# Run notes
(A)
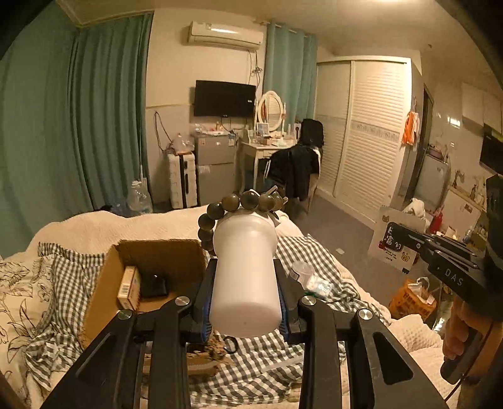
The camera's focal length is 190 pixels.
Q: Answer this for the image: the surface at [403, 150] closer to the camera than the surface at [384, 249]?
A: No
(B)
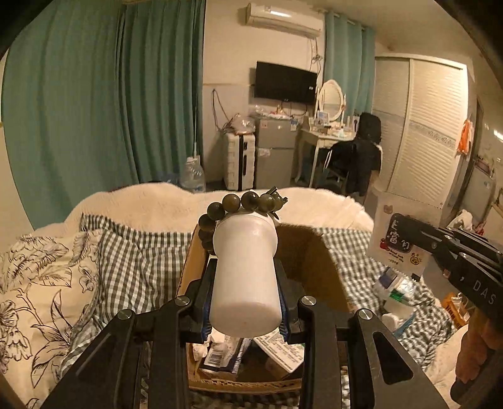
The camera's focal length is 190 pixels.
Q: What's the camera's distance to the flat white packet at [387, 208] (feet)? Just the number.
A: 0.4
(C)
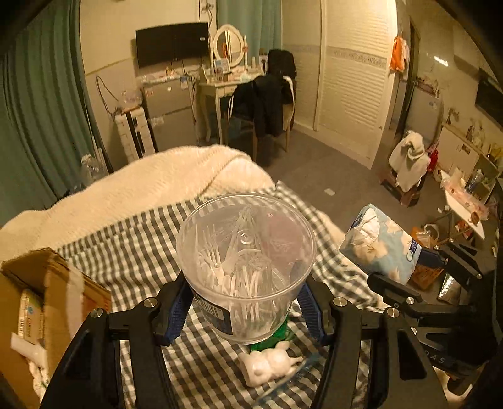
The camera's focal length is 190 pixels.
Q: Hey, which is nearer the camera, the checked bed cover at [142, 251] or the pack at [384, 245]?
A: pack
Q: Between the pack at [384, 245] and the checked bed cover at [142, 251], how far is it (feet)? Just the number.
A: 1.1
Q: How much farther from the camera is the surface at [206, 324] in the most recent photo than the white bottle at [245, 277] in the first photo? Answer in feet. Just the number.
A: 0.5
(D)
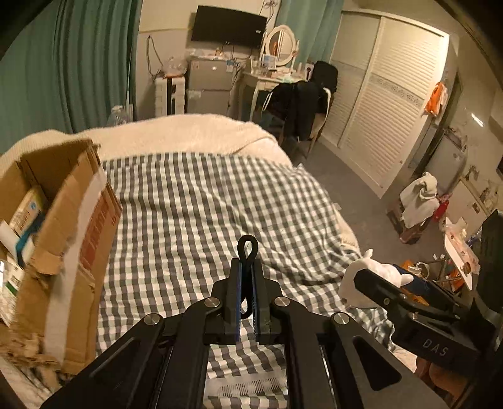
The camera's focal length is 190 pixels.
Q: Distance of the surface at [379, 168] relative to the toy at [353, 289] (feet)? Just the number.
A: 6.8
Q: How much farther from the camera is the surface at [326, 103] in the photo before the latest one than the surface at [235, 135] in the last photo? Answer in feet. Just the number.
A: 4.1
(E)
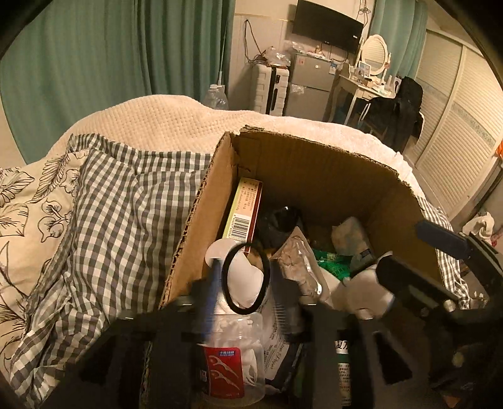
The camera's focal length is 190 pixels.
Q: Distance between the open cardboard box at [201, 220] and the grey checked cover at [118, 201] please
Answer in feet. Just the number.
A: 0.7
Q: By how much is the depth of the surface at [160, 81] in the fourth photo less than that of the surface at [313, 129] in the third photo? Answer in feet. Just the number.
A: 2.9
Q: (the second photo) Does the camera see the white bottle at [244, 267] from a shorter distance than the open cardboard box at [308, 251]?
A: Yes
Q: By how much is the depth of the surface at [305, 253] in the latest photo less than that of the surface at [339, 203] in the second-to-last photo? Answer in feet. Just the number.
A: 4.3
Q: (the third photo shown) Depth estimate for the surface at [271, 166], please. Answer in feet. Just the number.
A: 5.5
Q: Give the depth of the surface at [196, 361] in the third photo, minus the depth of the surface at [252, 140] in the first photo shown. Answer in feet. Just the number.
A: -6.3
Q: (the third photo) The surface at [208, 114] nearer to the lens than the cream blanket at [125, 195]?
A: No
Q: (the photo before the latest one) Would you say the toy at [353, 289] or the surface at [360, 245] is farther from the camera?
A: surface at [360, 245]
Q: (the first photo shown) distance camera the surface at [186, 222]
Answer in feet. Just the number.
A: 2.3
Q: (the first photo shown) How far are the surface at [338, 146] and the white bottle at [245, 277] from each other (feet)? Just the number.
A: 8.6
